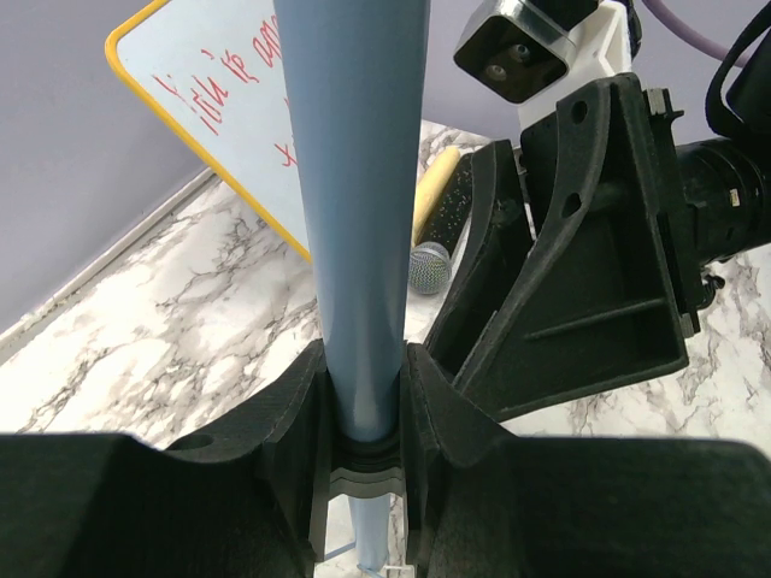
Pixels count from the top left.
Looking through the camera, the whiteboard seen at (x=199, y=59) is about 39.5cm away.
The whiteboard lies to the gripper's left.
